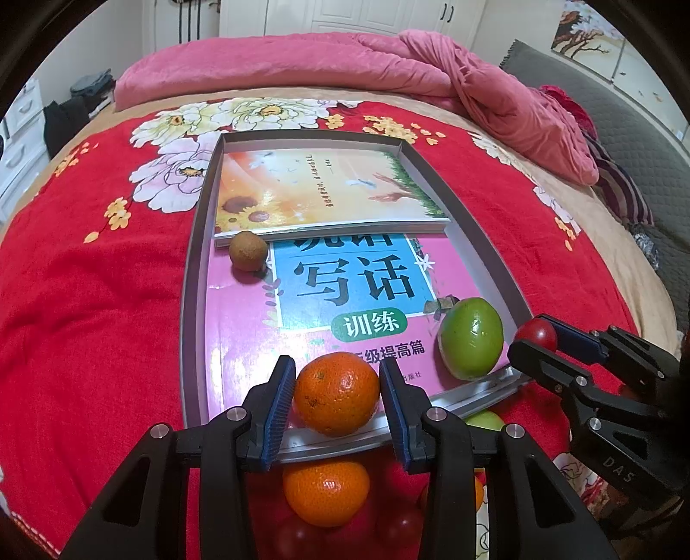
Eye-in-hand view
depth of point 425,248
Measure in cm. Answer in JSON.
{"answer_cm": 21.8}

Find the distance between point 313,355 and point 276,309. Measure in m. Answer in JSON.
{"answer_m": 0.037}

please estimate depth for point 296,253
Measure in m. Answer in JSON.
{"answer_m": 0.189}

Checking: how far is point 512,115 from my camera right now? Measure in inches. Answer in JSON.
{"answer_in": 16.3}

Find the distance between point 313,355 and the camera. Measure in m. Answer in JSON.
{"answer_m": 0.150}

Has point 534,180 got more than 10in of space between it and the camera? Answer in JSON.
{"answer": true}

